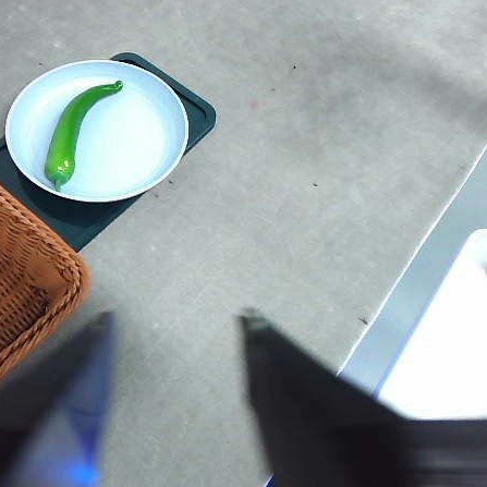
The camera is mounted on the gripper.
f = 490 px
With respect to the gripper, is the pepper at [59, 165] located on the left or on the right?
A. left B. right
A

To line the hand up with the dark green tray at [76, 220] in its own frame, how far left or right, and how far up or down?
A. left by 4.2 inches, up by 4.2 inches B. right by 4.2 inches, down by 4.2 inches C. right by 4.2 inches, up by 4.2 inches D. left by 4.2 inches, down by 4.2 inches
D

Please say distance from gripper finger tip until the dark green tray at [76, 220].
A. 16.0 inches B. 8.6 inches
A

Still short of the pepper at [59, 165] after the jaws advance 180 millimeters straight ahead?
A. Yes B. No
A

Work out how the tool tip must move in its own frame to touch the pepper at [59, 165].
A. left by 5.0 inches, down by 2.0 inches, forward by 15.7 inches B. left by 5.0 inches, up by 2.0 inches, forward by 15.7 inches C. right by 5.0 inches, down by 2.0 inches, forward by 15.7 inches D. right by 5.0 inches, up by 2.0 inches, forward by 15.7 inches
A

